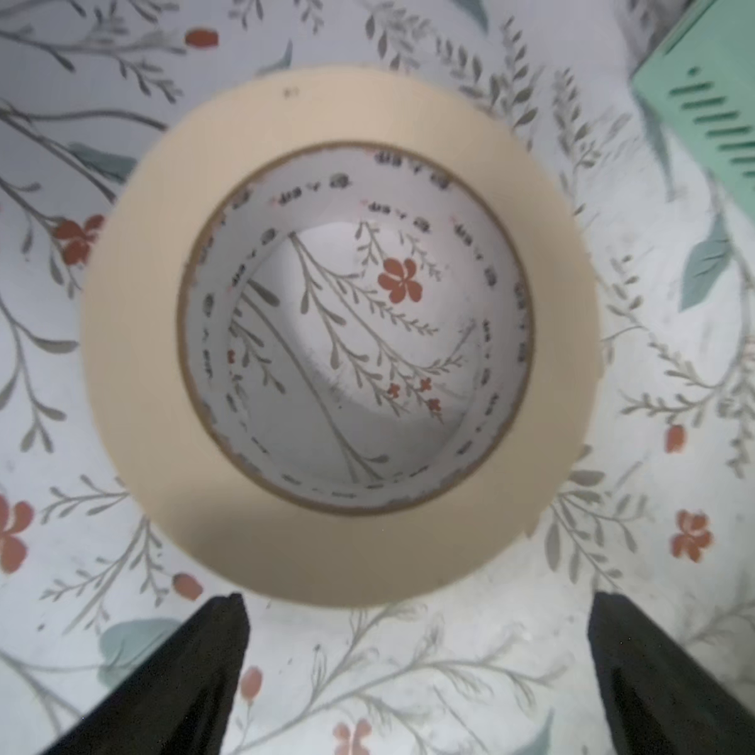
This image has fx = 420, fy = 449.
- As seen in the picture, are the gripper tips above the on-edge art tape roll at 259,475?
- no
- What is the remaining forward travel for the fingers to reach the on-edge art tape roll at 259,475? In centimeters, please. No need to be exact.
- 1 cm
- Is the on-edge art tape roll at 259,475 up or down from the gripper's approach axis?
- up
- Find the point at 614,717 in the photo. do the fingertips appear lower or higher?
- higher
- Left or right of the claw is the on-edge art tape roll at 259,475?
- left
